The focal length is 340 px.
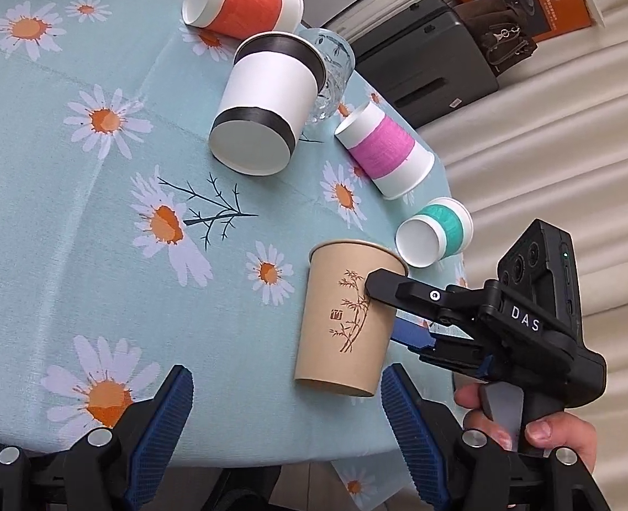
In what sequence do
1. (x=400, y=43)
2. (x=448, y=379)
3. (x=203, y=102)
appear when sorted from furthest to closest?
(x=400, y=43) → (x=448, y=379) → (x=203, y=102)

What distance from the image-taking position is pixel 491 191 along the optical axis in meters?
1.063

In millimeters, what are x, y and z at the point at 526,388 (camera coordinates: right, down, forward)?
(131, 76, 166)

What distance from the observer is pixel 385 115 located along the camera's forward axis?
1.081 ft

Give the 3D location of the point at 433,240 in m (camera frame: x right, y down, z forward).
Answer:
(0.126, -0.017, 0.346)

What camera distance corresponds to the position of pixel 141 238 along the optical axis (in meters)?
0.165

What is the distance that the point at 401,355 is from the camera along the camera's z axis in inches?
12.63

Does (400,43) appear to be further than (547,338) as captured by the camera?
Yes

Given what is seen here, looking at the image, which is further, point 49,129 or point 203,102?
point 203,102

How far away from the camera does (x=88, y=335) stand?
12.9cm

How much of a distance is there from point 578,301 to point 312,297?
7.00 inches

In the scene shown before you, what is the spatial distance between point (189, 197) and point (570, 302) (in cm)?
24.7

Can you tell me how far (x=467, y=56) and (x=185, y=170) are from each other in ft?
3.888

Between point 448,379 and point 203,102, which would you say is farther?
point 448,379

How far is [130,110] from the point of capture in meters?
0.179

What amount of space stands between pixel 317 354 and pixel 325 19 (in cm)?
163.8

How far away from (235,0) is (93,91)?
0.144 metres

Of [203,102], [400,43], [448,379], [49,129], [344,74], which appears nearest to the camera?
[49,129]

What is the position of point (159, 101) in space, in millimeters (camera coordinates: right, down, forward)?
(-102, -107, 198)

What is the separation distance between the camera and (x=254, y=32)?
0.848 ft

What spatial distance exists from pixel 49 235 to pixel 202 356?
10.3 cm

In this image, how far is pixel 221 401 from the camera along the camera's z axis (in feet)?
0.556

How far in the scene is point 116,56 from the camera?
179 mm
